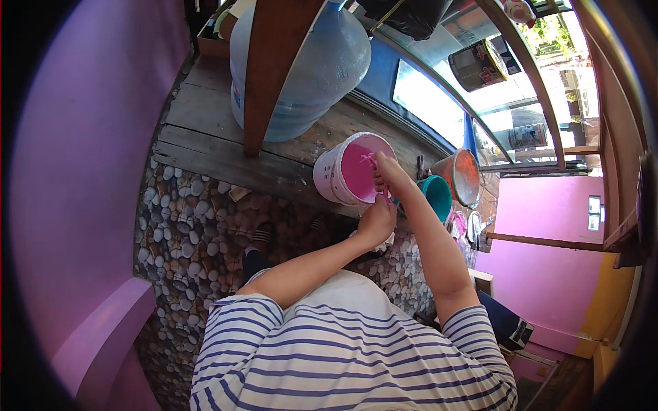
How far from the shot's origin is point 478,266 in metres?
2.155

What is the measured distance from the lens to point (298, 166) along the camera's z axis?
627 mm

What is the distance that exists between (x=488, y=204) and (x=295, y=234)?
132.2 centimetres

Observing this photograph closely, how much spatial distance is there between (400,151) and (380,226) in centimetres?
49.9

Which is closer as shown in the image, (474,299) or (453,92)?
(474,299)

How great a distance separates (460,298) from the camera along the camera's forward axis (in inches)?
12.24

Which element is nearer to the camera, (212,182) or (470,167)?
(470,167)

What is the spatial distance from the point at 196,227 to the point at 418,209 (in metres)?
1.239

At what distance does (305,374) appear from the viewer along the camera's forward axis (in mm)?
163

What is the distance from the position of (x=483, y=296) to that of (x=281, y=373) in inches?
84.35

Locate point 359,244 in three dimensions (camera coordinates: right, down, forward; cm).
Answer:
(4.8, 7.3, 38.2)

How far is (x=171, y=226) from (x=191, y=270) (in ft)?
1.041

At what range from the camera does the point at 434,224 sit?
1.220ft

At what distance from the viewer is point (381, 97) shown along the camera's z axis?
70.7 cm

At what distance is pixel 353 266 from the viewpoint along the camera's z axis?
1.543 m

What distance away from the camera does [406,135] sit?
2.639ft

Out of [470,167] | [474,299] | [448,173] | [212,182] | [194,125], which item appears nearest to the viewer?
[474,299]

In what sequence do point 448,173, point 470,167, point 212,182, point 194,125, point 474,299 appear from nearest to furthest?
point 474,299
point 194,125
point 448,173
point 470,167
point 212,182

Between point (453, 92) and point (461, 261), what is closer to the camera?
point (461, 261)

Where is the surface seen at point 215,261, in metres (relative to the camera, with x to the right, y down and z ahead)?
(-0.769, 0.373, 1.182)

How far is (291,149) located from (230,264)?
3.180 feet

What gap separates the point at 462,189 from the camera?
84.5cm

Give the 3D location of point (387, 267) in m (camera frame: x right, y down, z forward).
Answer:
(0.449, 0.524, 1.672)
